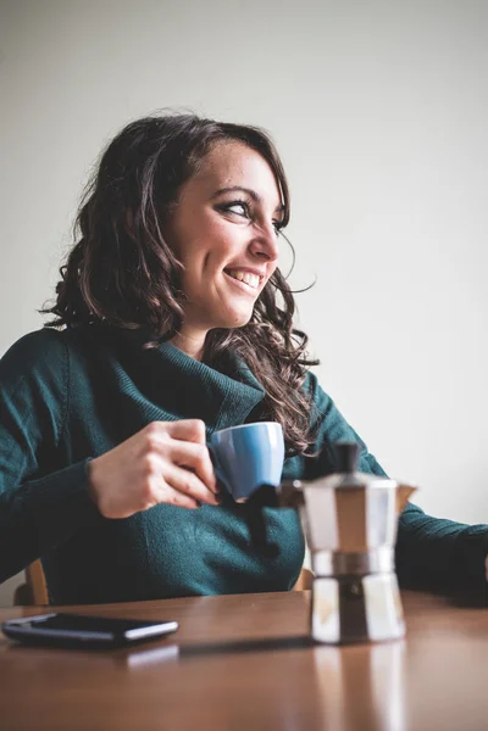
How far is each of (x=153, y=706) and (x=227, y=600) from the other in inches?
20.9

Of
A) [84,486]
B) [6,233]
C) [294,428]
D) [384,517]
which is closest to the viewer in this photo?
[384,517]

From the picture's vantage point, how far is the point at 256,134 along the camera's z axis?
160 centimetres

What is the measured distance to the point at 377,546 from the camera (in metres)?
0.77

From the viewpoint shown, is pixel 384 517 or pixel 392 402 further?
pixel 392 402

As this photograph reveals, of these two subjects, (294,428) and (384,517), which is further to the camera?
(294,428)

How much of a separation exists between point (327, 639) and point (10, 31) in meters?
2.11

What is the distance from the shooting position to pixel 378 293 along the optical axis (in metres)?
2.38

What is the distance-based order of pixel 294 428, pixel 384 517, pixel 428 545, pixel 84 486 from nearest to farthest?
pixel 384 517
pixel 84 486
pixel 428 545
pixel 294 428

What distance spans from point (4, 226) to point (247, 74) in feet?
2.68

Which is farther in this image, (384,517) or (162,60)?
(162,60)

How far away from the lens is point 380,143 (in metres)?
2.42

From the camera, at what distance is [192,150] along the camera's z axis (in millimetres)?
1548

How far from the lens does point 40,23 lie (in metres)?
2.35

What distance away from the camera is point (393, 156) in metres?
2.42

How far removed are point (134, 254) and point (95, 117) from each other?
93 centimetres

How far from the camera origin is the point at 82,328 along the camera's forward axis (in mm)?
1502

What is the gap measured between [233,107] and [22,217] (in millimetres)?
673

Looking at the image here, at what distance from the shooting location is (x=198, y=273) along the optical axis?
4.97ft

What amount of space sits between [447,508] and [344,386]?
46cm

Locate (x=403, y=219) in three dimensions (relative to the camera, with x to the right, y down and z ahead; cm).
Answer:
(46, -42, 241)

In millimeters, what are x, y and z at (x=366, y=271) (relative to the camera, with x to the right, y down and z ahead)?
(353, -272, 2383)

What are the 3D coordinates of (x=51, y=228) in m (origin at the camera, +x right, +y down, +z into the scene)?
(-0.53, -0.38, 2.28)
